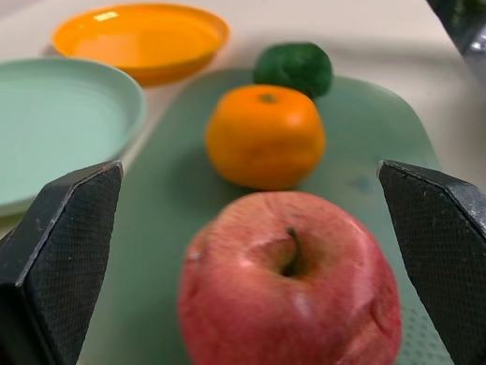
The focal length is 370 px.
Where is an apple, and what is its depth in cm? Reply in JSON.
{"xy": [288, 290], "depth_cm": 11.1}
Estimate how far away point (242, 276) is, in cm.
11.6
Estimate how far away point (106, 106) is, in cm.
30.1
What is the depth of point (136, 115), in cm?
27.3
